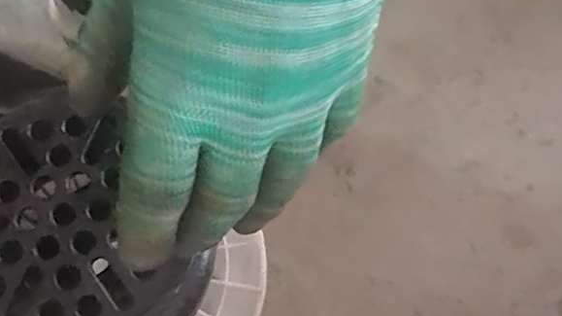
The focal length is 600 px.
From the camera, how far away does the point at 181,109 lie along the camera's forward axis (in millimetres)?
175

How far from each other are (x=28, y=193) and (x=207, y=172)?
0.142 m

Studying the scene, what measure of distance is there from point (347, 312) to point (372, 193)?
12.1 centimetres

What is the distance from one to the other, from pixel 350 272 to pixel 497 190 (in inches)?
6.83

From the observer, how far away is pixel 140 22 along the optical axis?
0.560 feet

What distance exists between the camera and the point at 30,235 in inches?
11.30

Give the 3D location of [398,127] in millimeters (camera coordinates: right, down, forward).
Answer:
(120, -33, 655)

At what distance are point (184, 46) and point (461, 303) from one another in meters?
0.525

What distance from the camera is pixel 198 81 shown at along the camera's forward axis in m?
0.170

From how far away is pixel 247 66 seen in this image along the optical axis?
0.566ft

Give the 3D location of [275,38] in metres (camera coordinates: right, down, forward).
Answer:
(-0.002, -0.035, 0.172)

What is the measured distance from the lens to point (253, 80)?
17.6 centimetres

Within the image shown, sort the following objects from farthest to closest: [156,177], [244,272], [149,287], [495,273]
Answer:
[495,273] > [244,272] > [149,287] > [156,177]

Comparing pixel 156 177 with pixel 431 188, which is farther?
pixel 431 188

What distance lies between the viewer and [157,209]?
0.193 meters

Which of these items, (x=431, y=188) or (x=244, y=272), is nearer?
(x=244, y=272)

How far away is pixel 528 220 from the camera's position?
0.646 metres

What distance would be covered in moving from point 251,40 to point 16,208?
7.27 inches

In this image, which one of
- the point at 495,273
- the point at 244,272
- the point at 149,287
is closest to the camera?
the point at 149,287

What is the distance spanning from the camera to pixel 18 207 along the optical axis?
0.952ft

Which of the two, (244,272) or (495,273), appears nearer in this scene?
(244,272)

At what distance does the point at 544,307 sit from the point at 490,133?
0.186m

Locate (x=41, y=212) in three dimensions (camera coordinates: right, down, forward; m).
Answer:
(-0.122, 0.028, 0.291)
